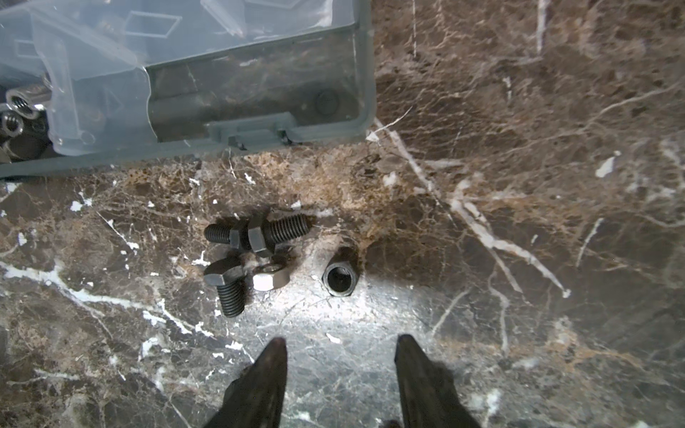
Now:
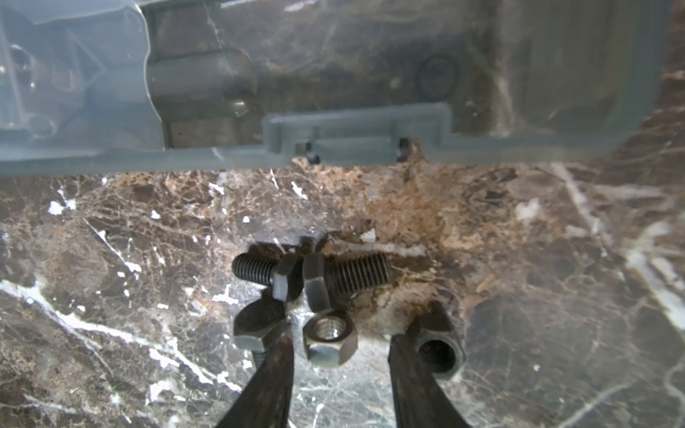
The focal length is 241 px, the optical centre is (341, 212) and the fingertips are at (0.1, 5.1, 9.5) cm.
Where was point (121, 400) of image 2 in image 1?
[118, 360]
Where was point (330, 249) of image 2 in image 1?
[272, 217]
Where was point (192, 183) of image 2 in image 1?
[177, 179]
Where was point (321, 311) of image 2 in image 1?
[266, 260]
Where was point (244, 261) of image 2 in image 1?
[212, 227]
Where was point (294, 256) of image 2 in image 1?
[245, 221]
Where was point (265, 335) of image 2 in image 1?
[225, 273]
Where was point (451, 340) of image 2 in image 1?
[347, 266]
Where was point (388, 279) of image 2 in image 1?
[304, 229]
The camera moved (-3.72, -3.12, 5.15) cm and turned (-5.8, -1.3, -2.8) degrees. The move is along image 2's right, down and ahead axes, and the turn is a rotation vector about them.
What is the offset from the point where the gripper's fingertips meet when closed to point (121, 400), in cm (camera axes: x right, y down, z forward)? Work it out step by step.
In image 1: (118, 360)
Lens distortion: small
With the camera's turn undone = (118, 360) rotated by (5.8, 1.3, 2.8) degrees = (133, 316)
Shift in y = 316 - 400 = -84 px
Pixels from centre = 316 - 212 = 104 px
Depth = (focal length * move down - pixels from centre * move ahead) / shift = (241 * (-3.12) - 104 * 5.15) / (-84) = (-751.92 - 535.6) / (-84) = -1287.52 / (-84) = 15.3 cm
Right of the camera: about -14.0 cm
Down from the camera: about 11.1 cm
Offset = (right, down, depth) - fingertips = (-14.0, 11.1, 15.3) - (0.1, 5.1, 9.5) = (-14.1, 6.0, 5.8) cm
Is that point where the fingertips would close? no
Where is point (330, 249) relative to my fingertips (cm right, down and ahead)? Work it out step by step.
In image 1: (272, 217)
Lens distortion: small
With the camera's turn undone = (272, 217) rotated by (5.8, 1.3, 2.8) degrees = (278, 189)
Shift in y = 189 - 249 = -60 px
Pixels from centre = 189 - 212 = -23 px
Depth = (focal length * move down - pixels from centre * move ahead) / shift = (241 * (-3.12) - (-23) * 5.15) / (-60) = (-751.92 - (-118.45)) / (-60) = -633.47 / (-60) = 10.6 cm
Right of the camera = (x - centre x) * depth / focal length = (330 - 341) * 10.6 / 241 = -0.5 cm
Down from the camera = (y - centre y) * depth / focal length = (249 - 212) * 10.6 / 241 = 1.6 cm
Offset = (right, down, depth) - fingertips = (-0.5, 1.6, 10.6) - (0.1, 5.1, 9.5) = (-0.6, -3.5, 1.1) cm
Is that point where the fingertips would close? no
